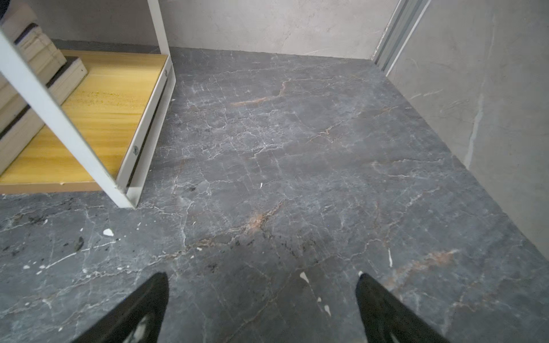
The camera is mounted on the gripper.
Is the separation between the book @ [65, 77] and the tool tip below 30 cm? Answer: Yes
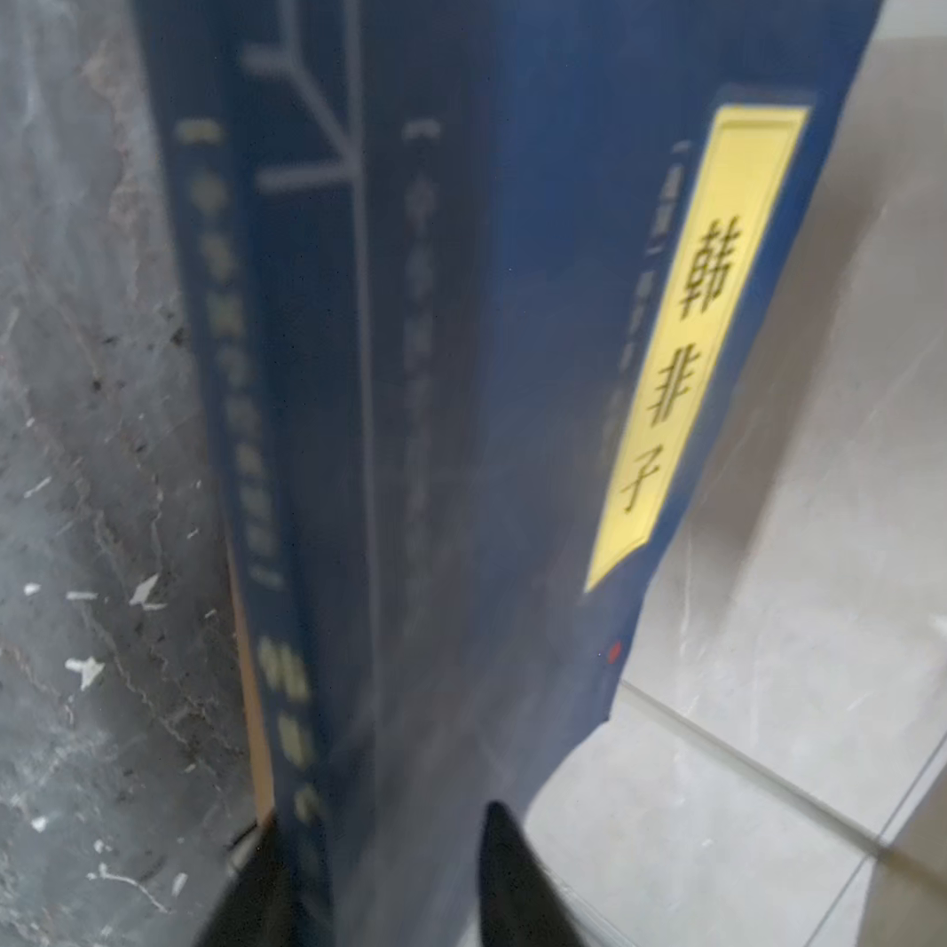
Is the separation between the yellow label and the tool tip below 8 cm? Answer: No
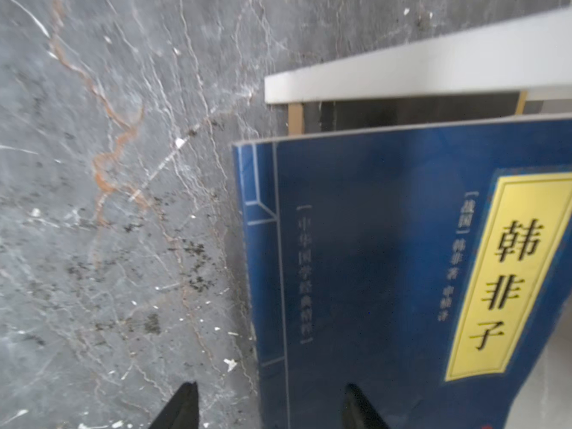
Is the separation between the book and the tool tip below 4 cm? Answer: No
